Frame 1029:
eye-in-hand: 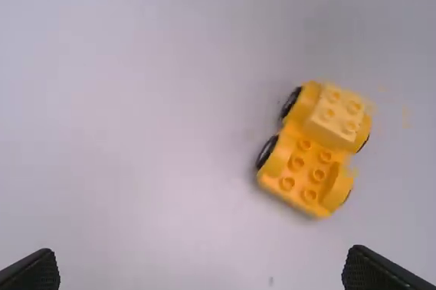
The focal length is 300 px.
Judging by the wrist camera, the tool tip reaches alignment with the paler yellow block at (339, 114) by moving up.
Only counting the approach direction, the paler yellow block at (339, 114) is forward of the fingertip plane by 11.8 cm.
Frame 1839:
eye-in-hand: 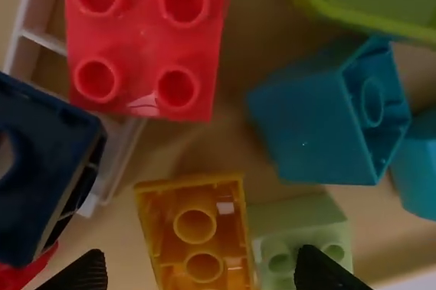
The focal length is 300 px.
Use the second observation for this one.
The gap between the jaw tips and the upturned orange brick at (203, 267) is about 0.7 cm.
